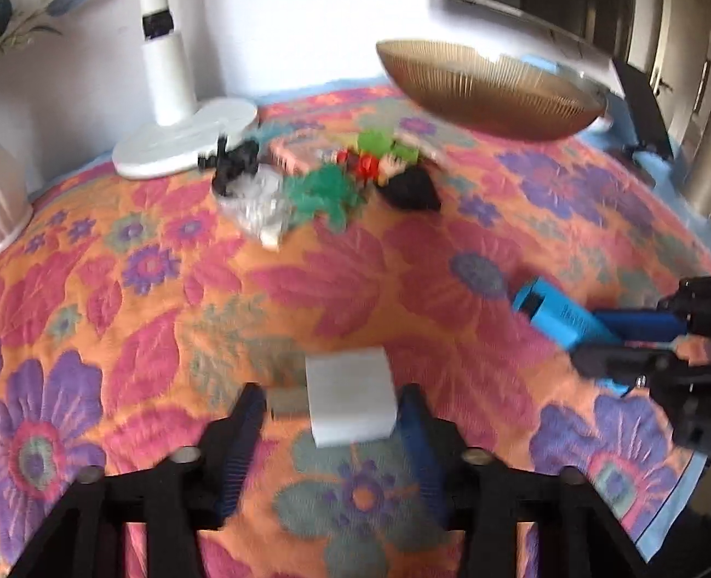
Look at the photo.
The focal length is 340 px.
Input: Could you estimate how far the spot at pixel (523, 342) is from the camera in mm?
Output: about 149 mm
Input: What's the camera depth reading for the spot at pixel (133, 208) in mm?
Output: about 213 mm
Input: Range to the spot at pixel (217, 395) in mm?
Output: about 127 mm
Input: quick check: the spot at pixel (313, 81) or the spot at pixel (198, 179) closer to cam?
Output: the spot at pixel (198, 179)
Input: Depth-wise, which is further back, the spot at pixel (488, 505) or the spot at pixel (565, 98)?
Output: the spot at pixel (565, 98)
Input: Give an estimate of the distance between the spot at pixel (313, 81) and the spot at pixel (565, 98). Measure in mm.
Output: about 360 mm
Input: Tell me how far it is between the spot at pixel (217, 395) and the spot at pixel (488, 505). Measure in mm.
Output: about 111 mm
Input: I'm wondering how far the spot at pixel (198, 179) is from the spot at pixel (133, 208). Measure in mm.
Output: about 57 mm
